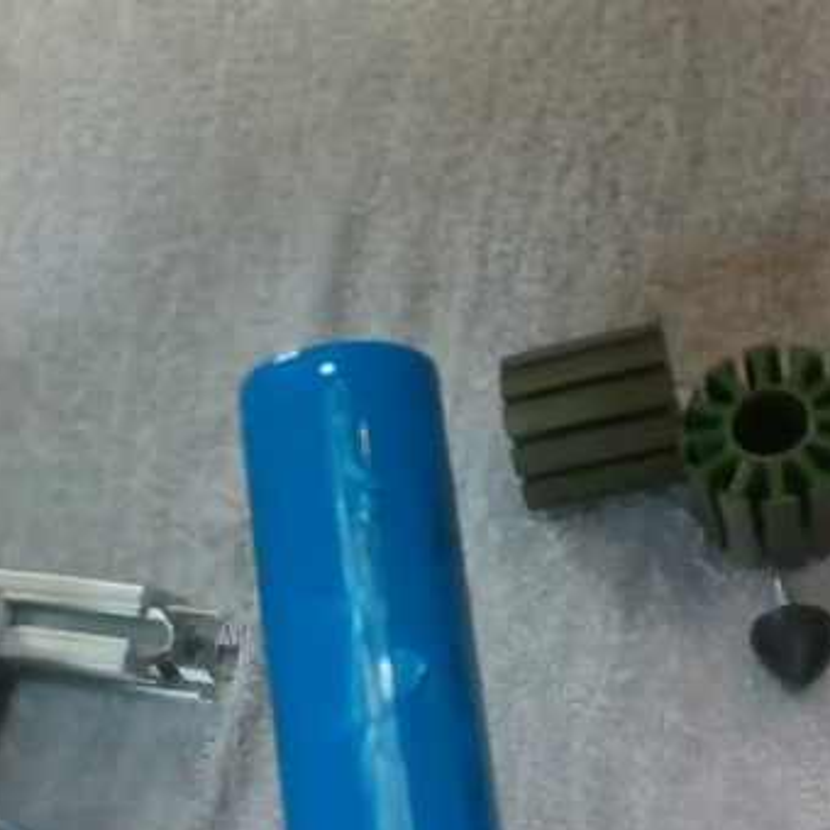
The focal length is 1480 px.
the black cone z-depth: 340 mm
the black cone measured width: 19 mm
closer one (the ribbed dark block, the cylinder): The cylinder
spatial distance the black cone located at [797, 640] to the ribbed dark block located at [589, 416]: 72 mm
